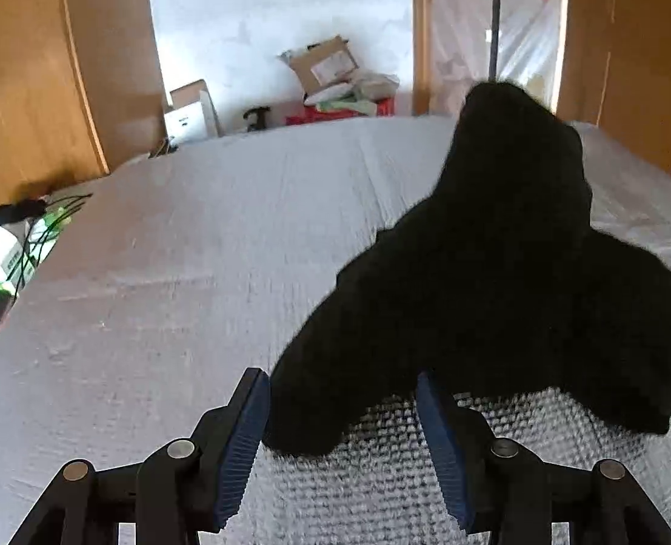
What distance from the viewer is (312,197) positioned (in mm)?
336

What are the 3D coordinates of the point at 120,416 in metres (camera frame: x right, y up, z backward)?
(-0.123, -0.082, -0.177)

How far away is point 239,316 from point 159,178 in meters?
0.28

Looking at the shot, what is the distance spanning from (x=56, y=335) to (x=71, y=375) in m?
0.05

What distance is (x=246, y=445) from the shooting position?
3.85 inches

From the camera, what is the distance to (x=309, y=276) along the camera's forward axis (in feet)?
0.84

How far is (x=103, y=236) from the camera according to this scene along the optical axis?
1.061 ft

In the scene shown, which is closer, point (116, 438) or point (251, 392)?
point (251, 392)

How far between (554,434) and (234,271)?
0.23 meters

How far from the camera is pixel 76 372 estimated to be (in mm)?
201

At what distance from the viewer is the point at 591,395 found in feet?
0.51

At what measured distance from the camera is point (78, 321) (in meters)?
0.24

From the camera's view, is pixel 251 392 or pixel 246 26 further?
pixel 246 26

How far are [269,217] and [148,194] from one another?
0.565ft

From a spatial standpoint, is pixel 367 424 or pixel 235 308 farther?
pixel 235 308

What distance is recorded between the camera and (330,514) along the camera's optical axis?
0.14 metres

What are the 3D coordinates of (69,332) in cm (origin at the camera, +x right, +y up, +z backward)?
(-20.1, -4.4, -22.9)

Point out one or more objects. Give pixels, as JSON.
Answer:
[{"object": "wooden door", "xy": [653, 21]}, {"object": "black garment", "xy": [501, 287]}, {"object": "bed stand wooden wardrobe panels", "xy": [4, 63]}]
